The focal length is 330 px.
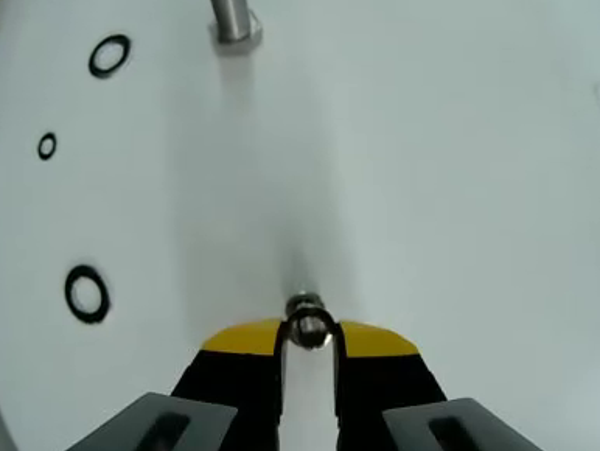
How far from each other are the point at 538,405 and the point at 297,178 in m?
0.243

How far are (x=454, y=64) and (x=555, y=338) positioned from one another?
0.208 m

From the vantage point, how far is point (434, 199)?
17.7 cm

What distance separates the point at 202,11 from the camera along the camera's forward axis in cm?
17.9

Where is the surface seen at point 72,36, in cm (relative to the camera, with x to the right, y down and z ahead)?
(-17.4, -13.5, 17.4)

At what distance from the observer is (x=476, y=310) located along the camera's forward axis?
173 millimetres

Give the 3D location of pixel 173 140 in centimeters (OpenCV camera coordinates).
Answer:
(-7.2, -4.6, 17.2)

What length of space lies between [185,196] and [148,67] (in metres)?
0.089

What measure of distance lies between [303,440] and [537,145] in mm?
243

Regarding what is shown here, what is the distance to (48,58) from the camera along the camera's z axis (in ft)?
0.563

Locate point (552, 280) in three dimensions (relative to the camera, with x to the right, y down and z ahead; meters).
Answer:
(0.173, 0.045, 0.177)

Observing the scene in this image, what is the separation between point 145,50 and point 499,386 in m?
0.321

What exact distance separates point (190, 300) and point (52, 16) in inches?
10.08

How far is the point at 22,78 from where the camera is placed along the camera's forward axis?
0.170 meters

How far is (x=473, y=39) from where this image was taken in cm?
18.7

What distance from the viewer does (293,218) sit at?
17.3 cm

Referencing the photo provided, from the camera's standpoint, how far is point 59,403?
0.513 feet

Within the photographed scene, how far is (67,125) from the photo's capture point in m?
0.170
